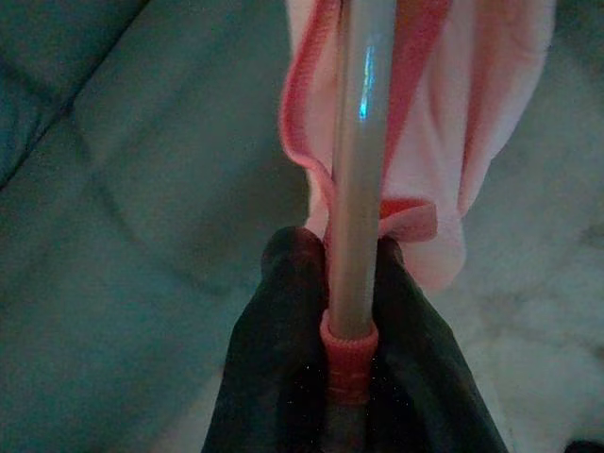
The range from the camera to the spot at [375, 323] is six centimetres.
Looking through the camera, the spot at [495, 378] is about sixty centimetres away.
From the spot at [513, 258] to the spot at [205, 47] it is fifty-nine centimetres.
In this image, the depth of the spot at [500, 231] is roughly sixty-seven centimetres.
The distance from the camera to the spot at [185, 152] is forty-five centimetres.
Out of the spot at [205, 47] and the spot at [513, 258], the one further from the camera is the spot at [513, 258].
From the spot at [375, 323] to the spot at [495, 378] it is sixty-five centimetres.
